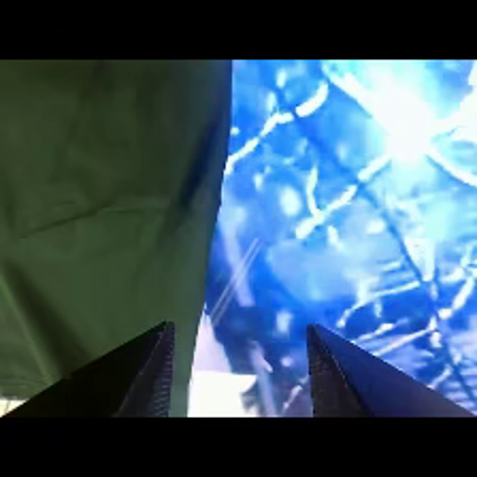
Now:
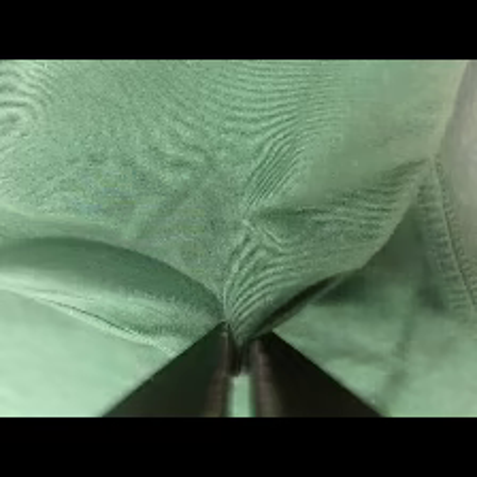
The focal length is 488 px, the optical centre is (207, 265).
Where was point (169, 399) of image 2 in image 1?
on the gripper
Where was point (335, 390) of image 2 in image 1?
on the gripper
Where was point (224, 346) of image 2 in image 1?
on the gripper
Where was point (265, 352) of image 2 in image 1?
on the gripper
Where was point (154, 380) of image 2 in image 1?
on the gripper
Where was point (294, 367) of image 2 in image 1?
on the gripper
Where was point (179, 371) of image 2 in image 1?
on the gripper
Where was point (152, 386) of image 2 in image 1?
on the gripper
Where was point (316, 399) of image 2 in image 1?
on the gripper
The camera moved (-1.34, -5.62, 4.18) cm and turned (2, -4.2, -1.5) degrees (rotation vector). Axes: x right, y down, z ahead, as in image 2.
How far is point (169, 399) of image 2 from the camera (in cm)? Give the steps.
Match in image 1: it moves with the camera, so can't triangulate
Depth by eye ≈ 10.7 cm
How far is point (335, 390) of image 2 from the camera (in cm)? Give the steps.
Match in image 1: it moves with the camera, so can't triangulate
Depth by eye ≈ 11.3 cm
